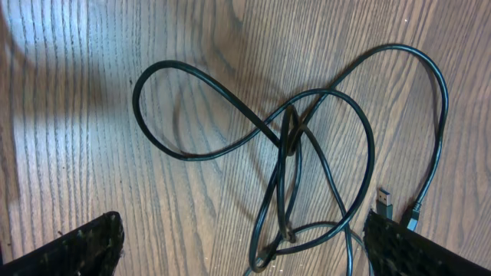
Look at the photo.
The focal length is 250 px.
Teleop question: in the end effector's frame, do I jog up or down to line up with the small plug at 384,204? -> down
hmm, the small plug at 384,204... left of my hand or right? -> right
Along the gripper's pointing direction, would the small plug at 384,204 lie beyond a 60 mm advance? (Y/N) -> Y
